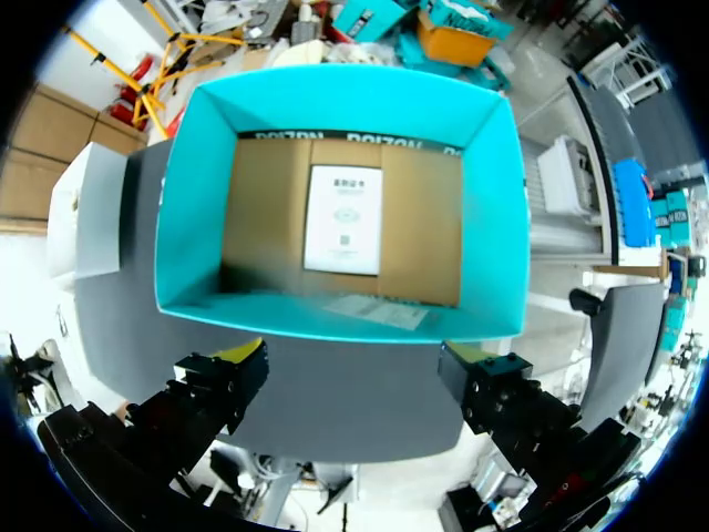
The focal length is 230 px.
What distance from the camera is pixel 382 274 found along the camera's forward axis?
1.123 feet

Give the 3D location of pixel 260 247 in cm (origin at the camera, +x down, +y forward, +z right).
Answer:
(-2.1, 34.1, -14.3)

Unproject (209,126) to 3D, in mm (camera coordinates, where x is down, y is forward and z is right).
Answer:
(-190, 245, -203)

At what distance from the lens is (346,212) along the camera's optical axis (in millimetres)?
343

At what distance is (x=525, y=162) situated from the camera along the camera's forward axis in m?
0.34

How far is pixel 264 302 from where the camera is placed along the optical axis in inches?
11.07

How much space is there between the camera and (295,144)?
33.9cm

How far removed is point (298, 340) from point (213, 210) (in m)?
0.24

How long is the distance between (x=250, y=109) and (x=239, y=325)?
28.6cm

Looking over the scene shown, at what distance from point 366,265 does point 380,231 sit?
5.5cm

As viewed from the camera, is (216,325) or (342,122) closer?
(342,122)

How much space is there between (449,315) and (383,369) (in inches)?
5.76

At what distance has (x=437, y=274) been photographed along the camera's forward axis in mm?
340

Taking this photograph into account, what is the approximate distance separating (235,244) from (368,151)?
25.7 cm

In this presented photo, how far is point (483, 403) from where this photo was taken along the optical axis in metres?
0.07

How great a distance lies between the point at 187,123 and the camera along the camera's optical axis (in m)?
0.20

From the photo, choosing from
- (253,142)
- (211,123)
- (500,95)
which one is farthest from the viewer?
(253,142)

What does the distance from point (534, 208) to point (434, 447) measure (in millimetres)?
516

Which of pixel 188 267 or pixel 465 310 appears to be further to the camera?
pixel 465 310

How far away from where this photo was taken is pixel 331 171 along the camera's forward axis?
342mm

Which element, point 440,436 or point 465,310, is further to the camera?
point 440,436

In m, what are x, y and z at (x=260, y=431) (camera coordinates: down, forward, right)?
(0.337, 0.349, -0.184)

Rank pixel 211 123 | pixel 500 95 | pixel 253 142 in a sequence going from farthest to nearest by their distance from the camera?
pixel 253 142 > pixel 211 123 > pixel 500 95
